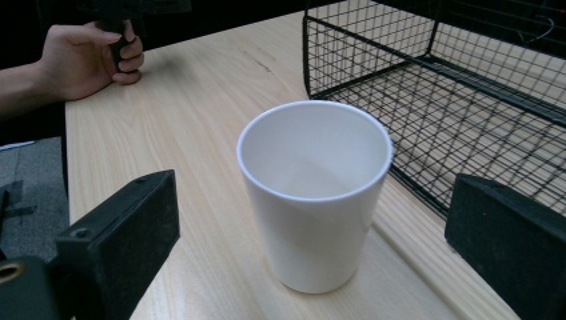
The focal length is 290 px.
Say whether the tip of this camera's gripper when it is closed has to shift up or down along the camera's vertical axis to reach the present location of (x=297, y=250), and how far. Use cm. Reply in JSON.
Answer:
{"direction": "down", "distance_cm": 3.9}

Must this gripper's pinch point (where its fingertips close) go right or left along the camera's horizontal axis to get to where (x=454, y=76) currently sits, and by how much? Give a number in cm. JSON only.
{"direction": "right", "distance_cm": 9.5}

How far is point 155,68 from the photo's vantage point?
44.3 centimetres

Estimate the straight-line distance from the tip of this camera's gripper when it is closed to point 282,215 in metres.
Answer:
0.024

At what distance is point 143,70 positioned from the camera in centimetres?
44.2

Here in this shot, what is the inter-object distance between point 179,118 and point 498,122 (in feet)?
1.151

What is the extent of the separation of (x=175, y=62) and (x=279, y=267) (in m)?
0.392

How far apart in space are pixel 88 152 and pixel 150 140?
64 mm

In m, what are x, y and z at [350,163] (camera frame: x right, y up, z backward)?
(0.041, -0.002, -0.174)

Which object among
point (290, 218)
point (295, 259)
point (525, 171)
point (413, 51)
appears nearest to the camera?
point (290, 218)

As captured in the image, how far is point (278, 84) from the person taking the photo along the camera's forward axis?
0.386 meters

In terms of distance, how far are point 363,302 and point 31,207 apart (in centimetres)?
139.7

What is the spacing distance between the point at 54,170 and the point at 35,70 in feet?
3.873

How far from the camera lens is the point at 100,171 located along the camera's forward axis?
0.932 ft

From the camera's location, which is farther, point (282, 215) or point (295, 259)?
point (295, 259)

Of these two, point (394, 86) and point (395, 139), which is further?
point (394, 86)

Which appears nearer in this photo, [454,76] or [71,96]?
[454,76]

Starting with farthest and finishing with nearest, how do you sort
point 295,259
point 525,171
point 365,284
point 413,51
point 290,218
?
point 413,51
point 525,171
point 365,284
point 295,259
point 290,218

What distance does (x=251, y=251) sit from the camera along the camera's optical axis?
213 mm

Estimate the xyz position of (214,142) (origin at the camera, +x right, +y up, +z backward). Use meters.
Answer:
(-0.072, 0.019, -0.306)

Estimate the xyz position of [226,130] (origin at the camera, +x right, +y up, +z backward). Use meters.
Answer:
(-0.062, 0.033, -0.320)

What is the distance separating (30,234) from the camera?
3.395 feet

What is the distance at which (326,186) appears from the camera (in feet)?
0.639

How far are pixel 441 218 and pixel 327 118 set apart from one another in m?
0.131

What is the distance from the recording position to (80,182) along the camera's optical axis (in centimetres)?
27.5

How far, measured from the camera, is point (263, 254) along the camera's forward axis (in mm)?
211

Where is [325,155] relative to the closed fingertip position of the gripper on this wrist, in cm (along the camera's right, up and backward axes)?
(1.8, 0.9, -6.9)
